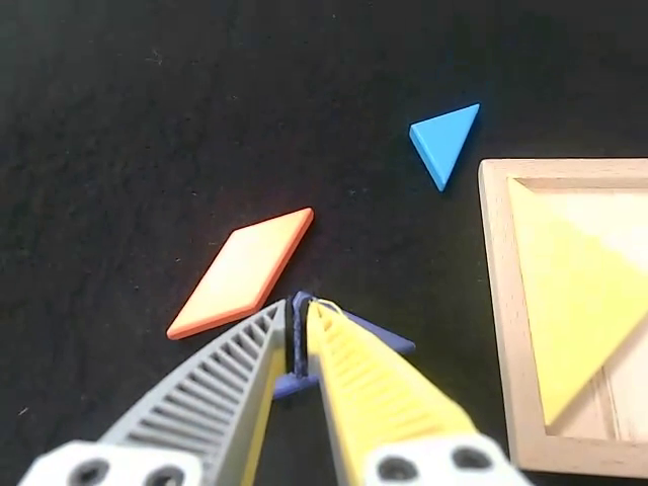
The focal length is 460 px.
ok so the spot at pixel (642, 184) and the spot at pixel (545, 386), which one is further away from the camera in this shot the spot at pixel (642, 184)
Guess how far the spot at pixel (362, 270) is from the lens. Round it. 7 in
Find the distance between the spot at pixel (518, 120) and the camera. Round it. 8 in
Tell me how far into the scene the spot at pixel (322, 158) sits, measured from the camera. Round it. 8 in
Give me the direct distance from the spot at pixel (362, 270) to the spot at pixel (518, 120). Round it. 4 in
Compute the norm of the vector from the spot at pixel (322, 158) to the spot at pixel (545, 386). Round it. 5 in
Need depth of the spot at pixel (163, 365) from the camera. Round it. 7 in
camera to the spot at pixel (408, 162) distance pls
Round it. 8 in
